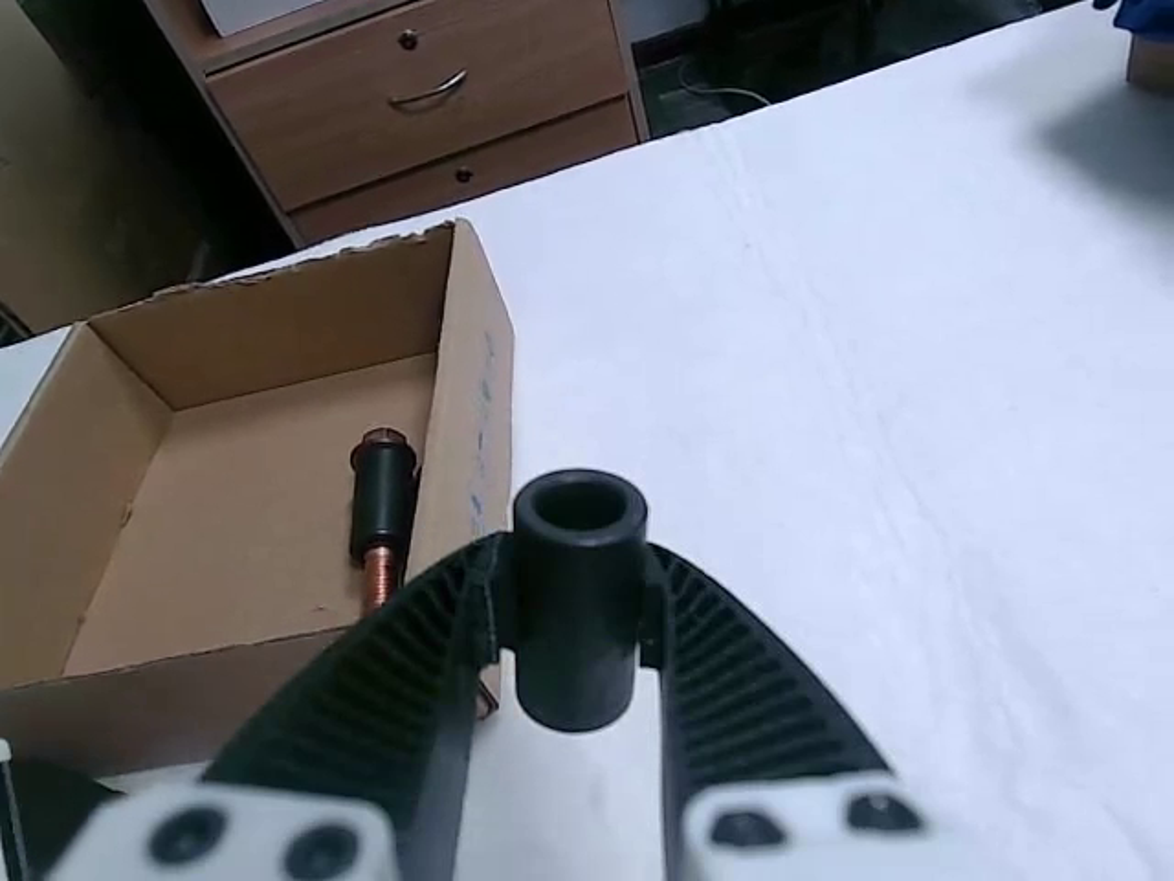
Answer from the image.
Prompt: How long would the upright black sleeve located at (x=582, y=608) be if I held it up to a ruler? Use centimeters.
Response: It measures roughly 4.3 cm.

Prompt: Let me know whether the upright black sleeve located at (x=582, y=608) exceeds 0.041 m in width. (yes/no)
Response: No.

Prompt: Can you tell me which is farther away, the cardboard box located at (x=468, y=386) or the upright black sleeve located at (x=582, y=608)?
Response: the cardboard box

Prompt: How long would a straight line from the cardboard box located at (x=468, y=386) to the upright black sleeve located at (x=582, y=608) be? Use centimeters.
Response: Approximately 12.2 cm.

